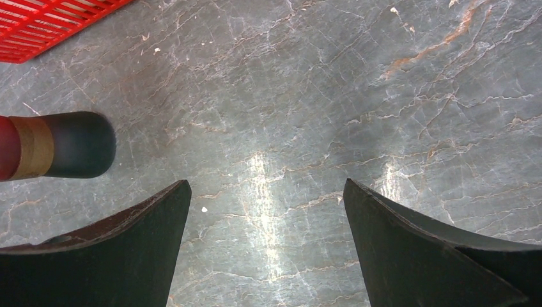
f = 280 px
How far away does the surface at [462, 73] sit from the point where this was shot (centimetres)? Roughly 24.1 centimetres.
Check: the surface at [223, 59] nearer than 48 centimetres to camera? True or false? True.
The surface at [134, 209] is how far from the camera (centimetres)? Roughly 10.2 centimetres.
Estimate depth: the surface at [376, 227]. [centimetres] Roughly 10.5 centimetres.
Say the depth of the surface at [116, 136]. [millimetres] Roughly 364 millimetres.
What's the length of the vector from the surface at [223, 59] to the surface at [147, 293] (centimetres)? Roughly 26.4 centimetres.
